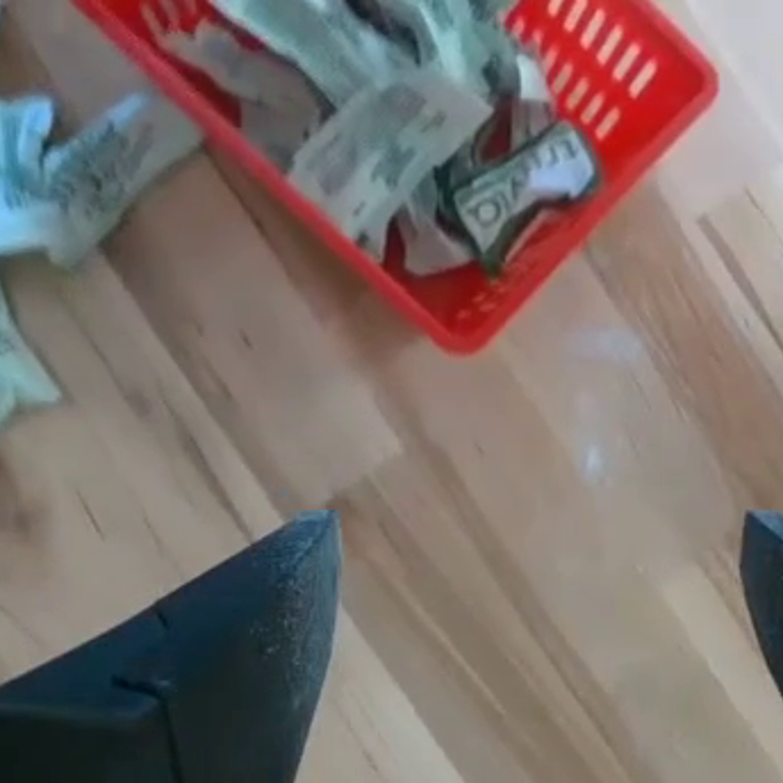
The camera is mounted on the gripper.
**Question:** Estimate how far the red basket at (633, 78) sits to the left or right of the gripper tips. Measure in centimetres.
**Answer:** Right 3.6 cm

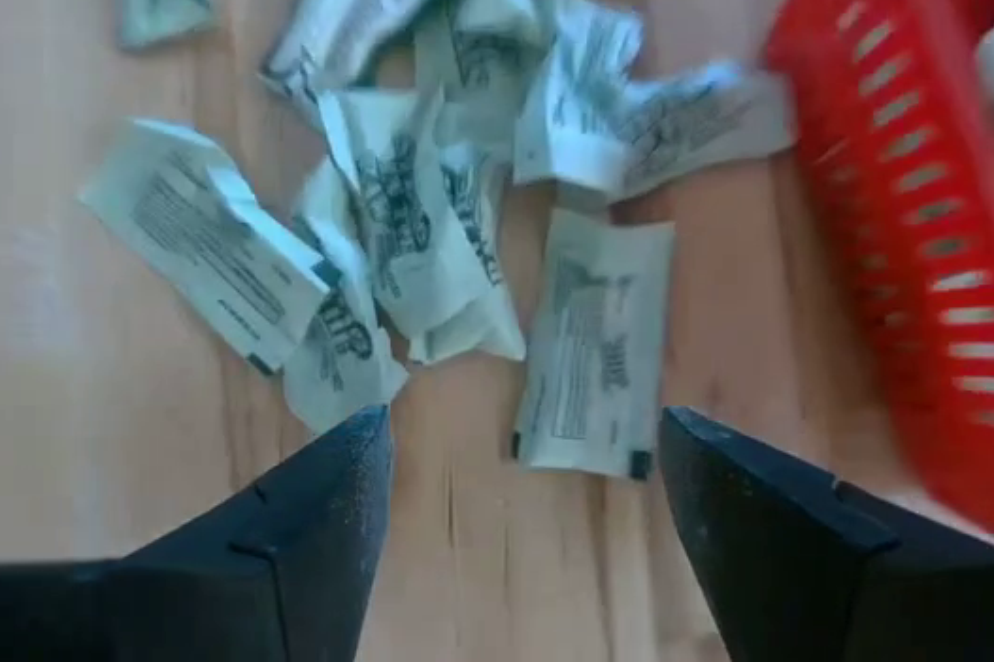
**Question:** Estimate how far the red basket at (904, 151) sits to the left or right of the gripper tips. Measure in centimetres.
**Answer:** Right 7.4 cm

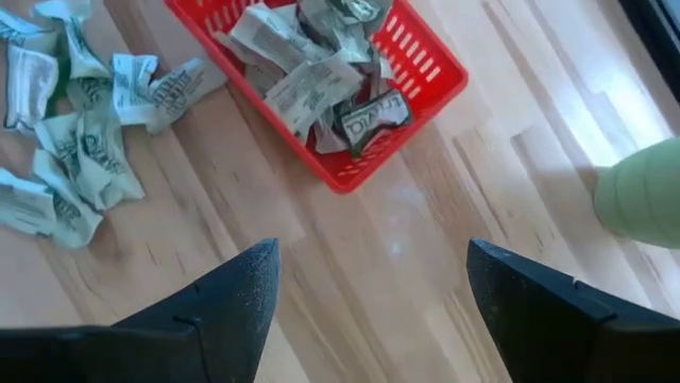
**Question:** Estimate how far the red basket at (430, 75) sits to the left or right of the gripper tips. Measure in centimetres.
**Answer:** Right 4.6 cm

